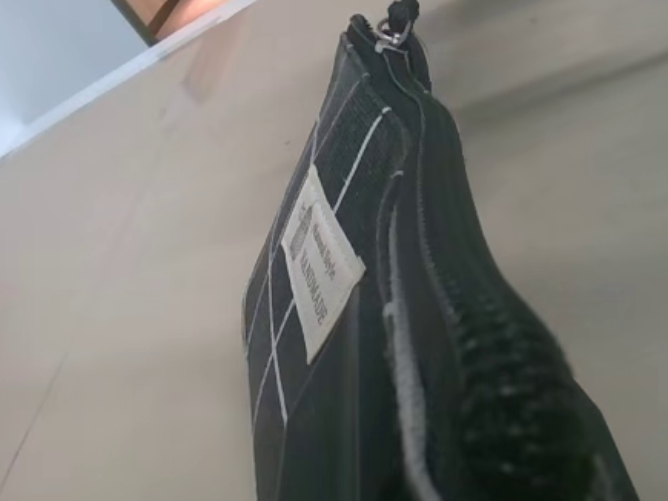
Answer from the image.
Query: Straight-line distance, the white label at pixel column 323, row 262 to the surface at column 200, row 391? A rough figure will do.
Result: 6 inches
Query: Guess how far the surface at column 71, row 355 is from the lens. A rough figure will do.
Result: 14 inches
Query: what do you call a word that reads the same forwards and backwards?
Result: It's called a palindrome, like "level".
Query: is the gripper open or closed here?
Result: Can't tell, no jaws clearly visible
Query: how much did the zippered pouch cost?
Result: The photo doesn't show a price, so I can't tell what the pouch cost.
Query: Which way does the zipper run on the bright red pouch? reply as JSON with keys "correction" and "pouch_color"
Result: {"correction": "the pouch is not bright red, it is dark with thin white lines", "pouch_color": "black or very dark"}
